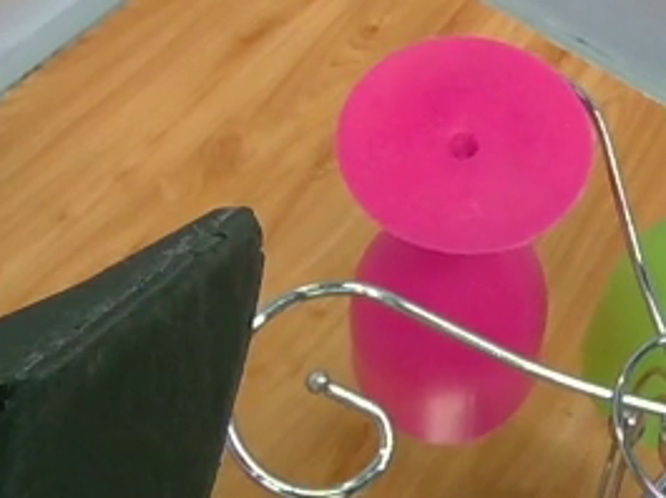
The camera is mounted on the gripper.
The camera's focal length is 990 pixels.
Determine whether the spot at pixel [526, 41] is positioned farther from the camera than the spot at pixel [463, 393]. Yep
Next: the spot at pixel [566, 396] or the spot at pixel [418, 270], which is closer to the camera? The spot at pixel [418, 270]
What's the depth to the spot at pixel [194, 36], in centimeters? Approximately 73.7 centimetres
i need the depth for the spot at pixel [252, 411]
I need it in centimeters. Approximately 59.6 centimetres
